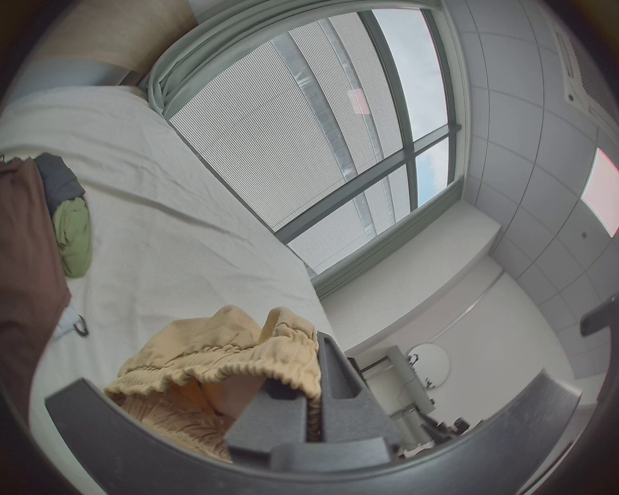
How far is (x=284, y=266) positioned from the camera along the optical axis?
1132mm

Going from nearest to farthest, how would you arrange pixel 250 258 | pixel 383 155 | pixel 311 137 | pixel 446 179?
pixel 250 258
pixel 311 137
pixel 383 155
pixel 446 179

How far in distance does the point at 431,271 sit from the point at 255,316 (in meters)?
2.071

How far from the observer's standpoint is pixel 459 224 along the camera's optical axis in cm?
182.8

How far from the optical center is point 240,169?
1.080 metres

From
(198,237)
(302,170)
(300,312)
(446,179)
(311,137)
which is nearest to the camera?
(198,237)

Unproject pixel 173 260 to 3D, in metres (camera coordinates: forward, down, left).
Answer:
(0.355, 0.033, 0.349)

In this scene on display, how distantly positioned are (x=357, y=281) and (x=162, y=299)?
2104mm

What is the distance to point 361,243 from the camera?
1.963 m

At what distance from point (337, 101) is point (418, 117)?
99.4 centimetres

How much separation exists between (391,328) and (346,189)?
1.723 meters

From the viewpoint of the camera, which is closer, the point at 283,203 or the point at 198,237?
the point at 198,237

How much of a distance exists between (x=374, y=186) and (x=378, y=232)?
633 mm

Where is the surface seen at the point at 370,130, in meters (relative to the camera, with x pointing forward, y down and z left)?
(1.210, -1.023, -0.534)

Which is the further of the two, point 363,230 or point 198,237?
point 363,230

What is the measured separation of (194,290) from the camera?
369mm

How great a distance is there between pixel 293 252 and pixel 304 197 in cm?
56.5

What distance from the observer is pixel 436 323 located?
1907 mm

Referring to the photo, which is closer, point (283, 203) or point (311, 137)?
point (311, 137)

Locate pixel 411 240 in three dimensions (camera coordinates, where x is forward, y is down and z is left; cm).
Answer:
(206.0, -10.2, -141.4)

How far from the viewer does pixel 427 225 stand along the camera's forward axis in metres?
2.039

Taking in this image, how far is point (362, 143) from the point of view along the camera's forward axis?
4.185 ft

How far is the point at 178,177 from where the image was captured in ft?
1.794
